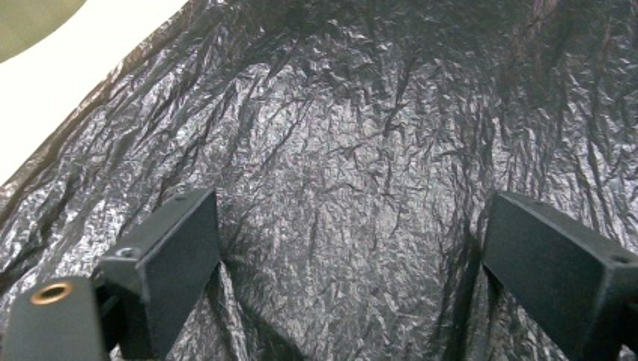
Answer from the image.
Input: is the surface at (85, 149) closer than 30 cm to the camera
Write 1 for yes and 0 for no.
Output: 1
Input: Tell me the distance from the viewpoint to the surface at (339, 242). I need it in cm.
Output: Roughly 10.0 cm
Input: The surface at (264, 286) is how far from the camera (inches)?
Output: Roughly 3.7 in
